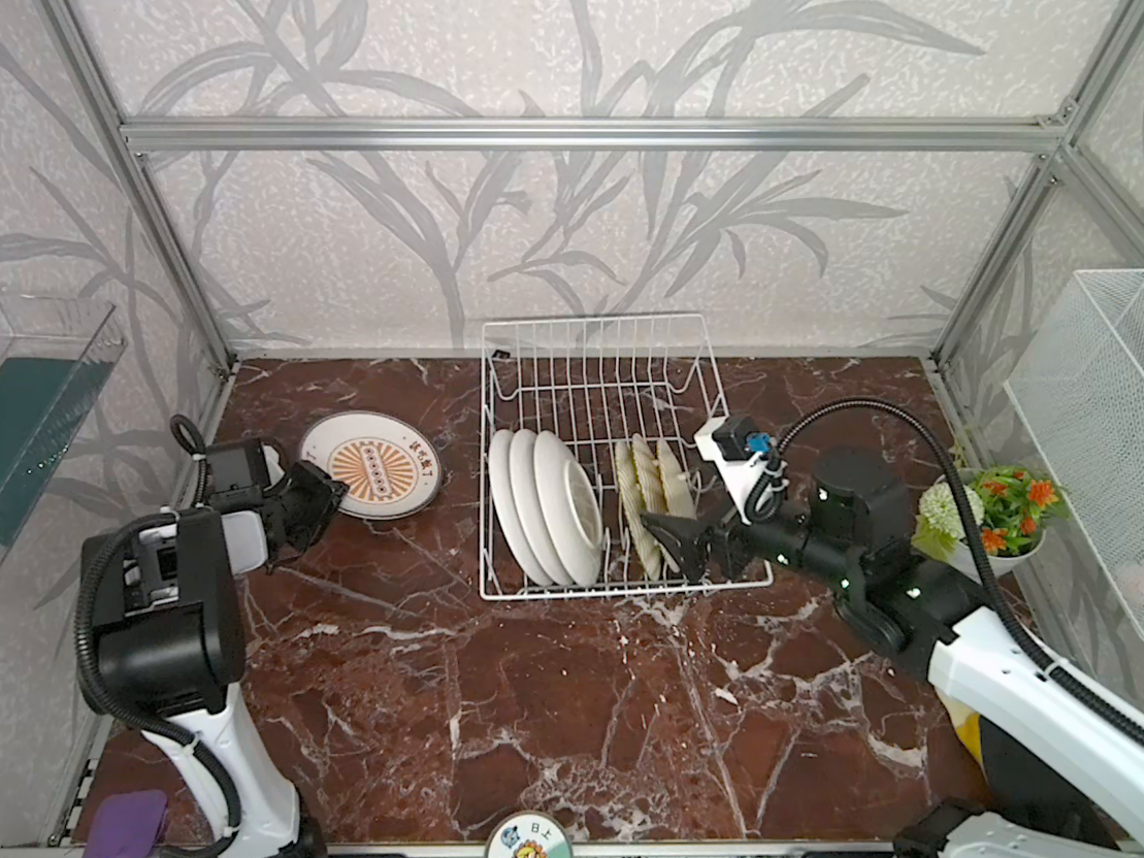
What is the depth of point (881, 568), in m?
0.599
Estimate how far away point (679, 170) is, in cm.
103.6
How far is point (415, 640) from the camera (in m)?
0.927
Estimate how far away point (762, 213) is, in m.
1.080
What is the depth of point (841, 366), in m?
1.233
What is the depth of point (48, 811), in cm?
84.9
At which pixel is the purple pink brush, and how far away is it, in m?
(129, 824), 0.799 m
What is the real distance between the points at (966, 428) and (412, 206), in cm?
91.9
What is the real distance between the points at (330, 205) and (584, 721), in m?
0.760
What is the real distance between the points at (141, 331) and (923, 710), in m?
1.118
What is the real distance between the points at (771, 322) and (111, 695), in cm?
105.1
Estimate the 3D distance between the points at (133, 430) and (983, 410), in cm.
126.3
